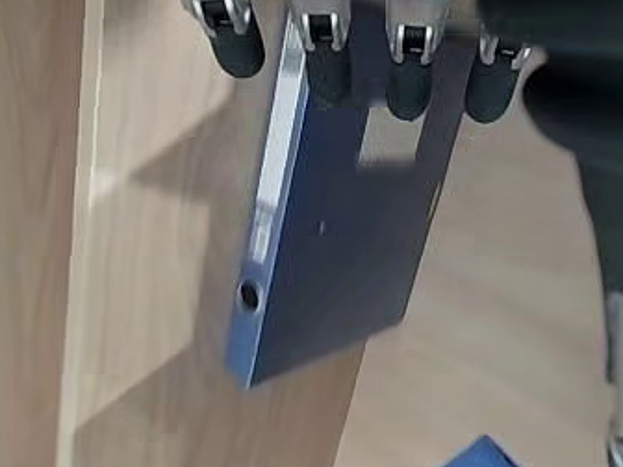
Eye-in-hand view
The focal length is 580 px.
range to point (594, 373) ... 0.474 metres
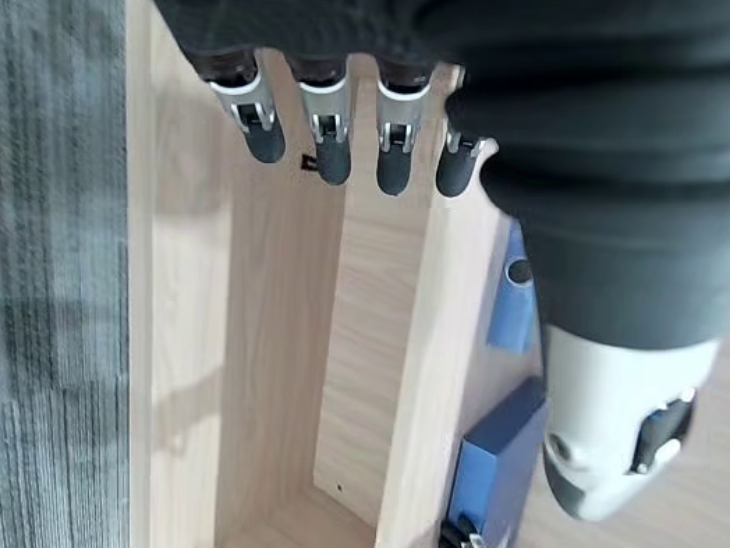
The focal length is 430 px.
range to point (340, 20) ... 0.069 metres
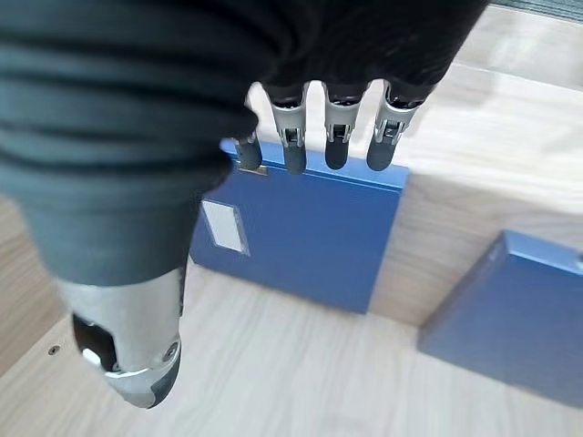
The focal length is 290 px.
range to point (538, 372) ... 0.330 metres
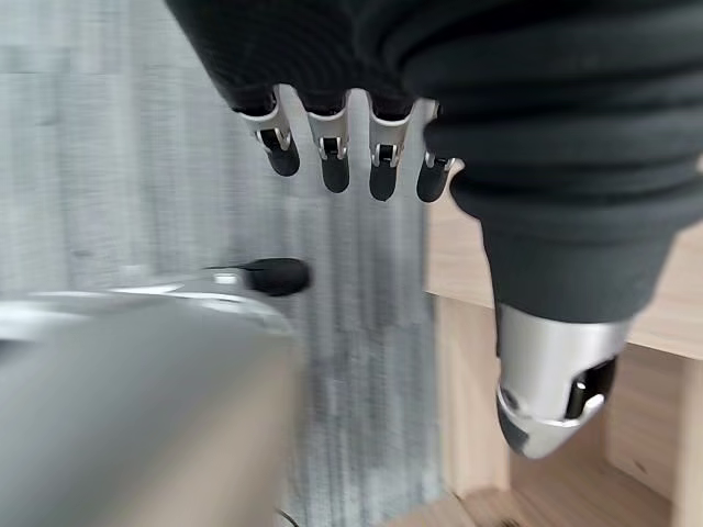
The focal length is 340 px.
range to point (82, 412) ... 0.125 metres
